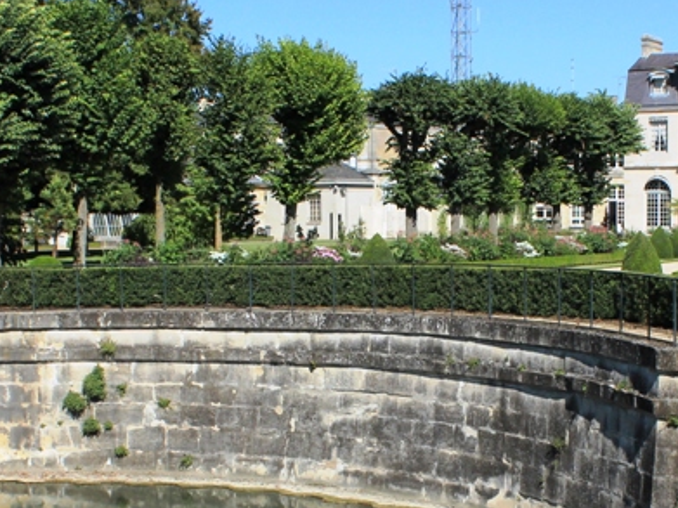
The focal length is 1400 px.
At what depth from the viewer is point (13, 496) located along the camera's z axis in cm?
2389

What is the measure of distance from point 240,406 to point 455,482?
15.3 ft

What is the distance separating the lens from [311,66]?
37.8 metres

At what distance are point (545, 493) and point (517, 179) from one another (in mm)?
22064

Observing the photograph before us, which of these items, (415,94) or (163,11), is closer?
(415,94)

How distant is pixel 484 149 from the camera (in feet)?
137

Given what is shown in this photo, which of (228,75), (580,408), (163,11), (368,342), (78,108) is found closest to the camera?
(580,408)

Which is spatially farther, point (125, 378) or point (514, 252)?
point (514, 252)

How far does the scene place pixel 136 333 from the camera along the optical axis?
84.8 ft

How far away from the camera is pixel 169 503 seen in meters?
23.3

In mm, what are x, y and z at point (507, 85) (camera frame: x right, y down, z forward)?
(5079, -5049, 42752)

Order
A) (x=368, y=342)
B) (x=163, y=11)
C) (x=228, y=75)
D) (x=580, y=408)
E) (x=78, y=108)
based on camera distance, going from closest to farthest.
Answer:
(x=580, y=408) < (x=368, y=342) < (x=78, y=108) < (x=228, y=75) < (x=163, y=11)

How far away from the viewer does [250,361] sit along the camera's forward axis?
25.3m

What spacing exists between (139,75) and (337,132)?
6196mm

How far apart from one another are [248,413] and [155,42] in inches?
710

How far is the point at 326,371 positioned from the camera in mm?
24642

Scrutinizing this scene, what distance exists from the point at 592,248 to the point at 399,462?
52.1 ft

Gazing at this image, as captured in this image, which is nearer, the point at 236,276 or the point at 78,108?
the point at 236,276

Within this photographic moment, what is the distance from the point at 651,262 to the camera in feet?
90.5

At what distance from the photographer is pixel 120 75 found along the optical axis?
37363 mm

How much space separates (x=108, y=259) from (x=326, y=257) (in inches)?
234

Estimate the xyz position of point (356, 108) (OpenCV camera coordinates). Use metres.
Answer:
(0.48, -3.94, 38.62)

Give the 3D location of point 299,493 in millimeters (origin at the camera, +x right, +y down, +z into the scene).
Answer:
(-691, 4133, 24041)
